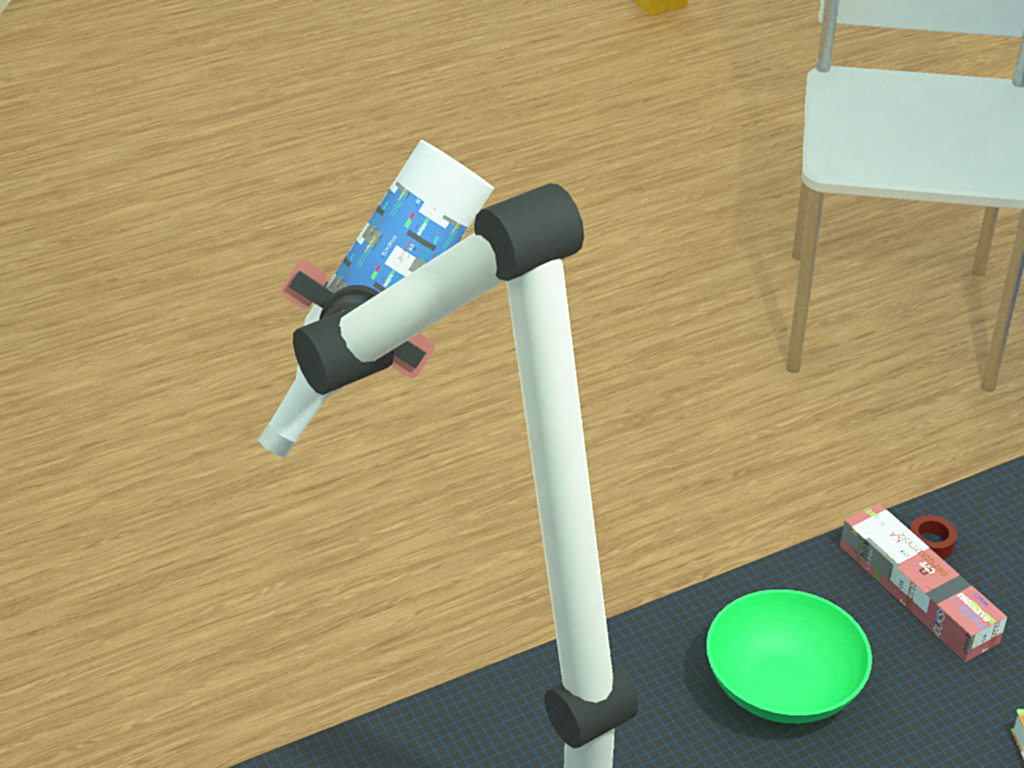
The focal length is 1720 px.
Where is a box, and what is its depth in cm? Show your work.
Position in the image: (923, 582)
Endpoints: (852, 516), (992, 645)
Apparent size = sqrt((992 - 852)^2 + (645 - 516)^2) = 190 px
Actual size ≈ 19.2 cm
Distance from the camera = focal length * actual size / apparent size = 1720 * 19.2 / 190 = 173.8 cm
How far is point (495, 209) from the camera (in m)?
1.172
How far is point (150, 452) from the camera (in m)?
3.242
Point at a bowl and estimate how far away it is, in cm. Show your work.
Position in the image: (788, 655)
Endpoints: (708, 656), (871, 656)
Apparent size = 871 - 708 = 163 px
Actual size ≈ 15.3 cm
Distance from the camera = focal length * actual size / apparent size = 1720 * 15.3 / 163 = 161.4 cm
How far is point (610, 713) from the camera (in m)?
1.386
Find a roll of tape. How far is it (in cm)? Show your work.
Position in the image: (937, 529)
Endpoints: (919, 517), (953, 547)
Apparent size = sqrt((953 - 919)^2 + (547 - 517)^2) = 45 px
Actual size ≈ 4.8 cm
Distance from the camera = focal length * actual size / apparent size = 1720 * 4.8 / 45 = 183.5 cm
